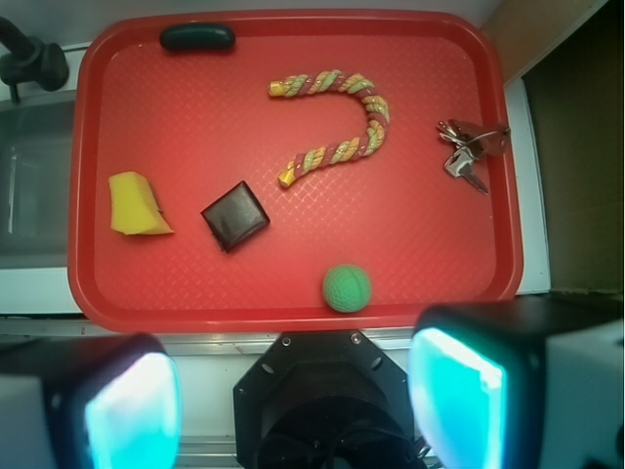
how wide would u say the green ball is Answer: about 3.9 cm
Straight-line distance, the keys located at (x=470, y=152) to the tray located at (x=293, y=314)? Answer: about 22.2 cm
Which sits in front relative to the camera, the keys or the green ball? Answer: the green ball
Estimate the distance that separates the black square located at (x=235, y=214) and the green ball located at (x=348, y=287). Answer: about 11.4 cm
